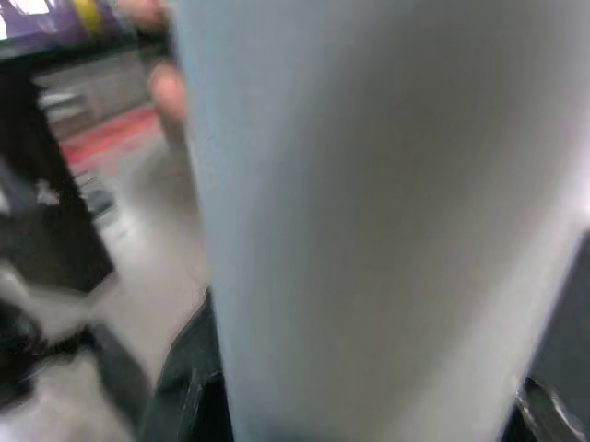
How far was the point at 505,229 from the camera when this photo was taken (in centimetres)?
4.4

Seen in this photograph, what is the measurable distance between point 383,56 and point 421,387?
1.80 inches

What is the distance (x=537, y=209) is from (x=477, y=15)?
2.3cm

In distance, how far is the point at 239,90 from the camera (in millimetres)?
44

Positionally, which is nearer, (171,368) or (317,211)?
(317,211)

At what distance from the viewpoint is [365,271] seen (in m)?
0.047

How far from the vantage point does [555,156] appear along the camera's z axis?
0.136ft

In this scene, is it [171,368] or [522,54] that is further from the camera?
[171,368]

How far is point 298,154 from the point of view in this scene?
0.143 ft

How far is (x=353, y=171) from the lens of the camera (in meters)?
0.042

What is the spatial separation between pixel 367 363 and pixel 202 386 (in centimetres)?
2.9

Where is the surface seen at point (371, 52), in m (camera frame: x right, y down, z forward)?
(0.008, -0.017, 0.038)

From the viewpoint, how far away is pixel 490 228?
4.4 centimetres

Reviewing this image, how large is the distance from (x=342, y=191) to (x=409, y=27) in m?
0.018

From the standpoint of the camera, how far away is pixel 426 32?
36mm

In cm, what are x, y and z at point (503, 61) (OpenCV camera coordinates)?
(2.1, -1.6, 3.7)

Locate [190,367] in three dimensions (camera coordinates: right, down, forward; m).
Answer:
(-0.018, 0.027, 0.066)

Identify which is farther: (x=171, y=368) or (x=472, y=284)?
(x=171, y=368)

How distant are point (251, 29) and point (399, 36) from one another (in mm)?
16

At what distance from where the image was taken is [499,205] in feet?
0.141

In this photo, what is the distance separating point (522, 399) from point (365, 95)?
2.33 inches
